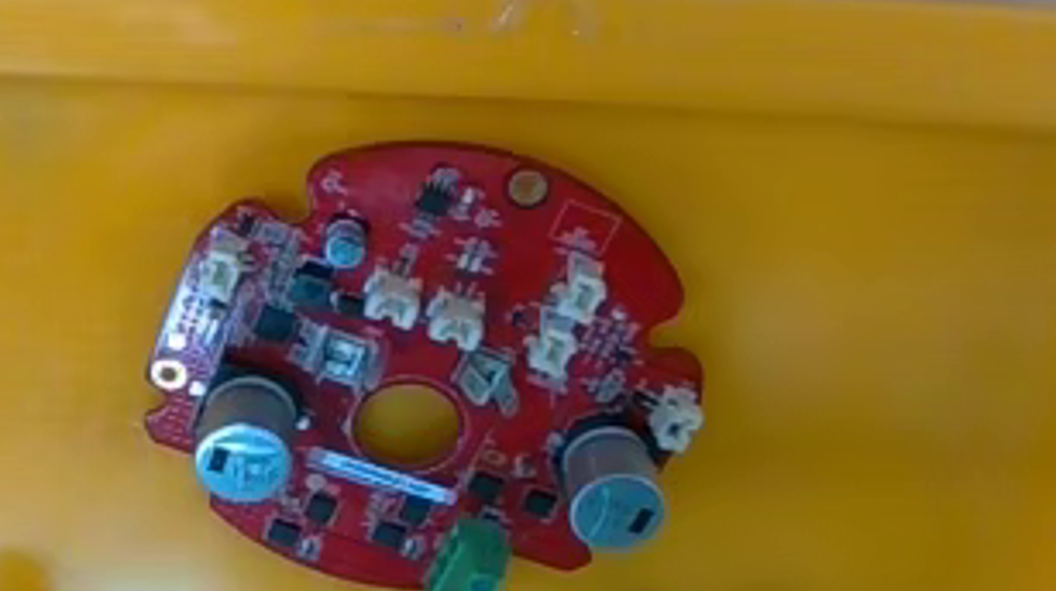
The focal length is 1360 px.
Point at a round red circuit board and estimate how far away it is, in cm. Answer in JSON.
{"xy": [548, 307], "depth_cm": 22.3}
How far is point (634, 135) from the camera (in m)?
0.224
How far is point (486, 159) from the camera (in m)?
0.212
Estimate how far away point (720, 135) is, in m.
0.226
